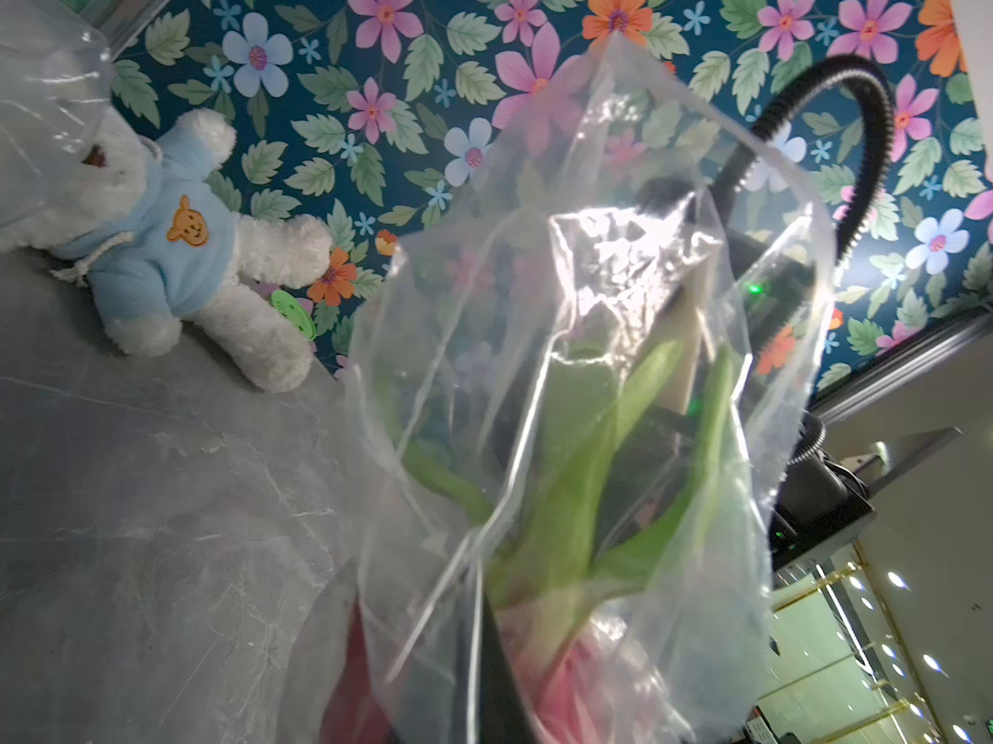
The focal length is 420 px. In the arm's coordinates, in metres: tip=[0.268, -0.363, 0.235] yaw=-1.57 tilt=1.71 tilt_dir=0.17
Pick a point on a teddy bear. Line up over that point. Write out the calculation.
Teddy bear: at (157, 246)
Where the gripper would land: below the image
Error right in the image: about -0.214 m
Error up in the image: about 0.260 m
Image right, in the arm's axes = (cos(yaw), sin(yaw)) = (cos(-1.57), sin(-1.57)) = (0.001, -1.000)
Image up, in the arm's axes = (-sin(yaw), cos(yaw)) = (1.000, 0.001)
Move = error right * image right + error up * image up = -0.214 * (0.001, -1.000) + 0.260 * (1.000, 0.001) = (0.260, 0.214) m
Goal = tip + move = (0.268, -0.363) + (0.260, 0.214) = (0.528, -0.149) m
Length of the move = sqrt(0.260^2 + 0.214^2) = 0.337 m
Lined up before moving (within 0.02 m)? 0.337 >= 0.02, so no
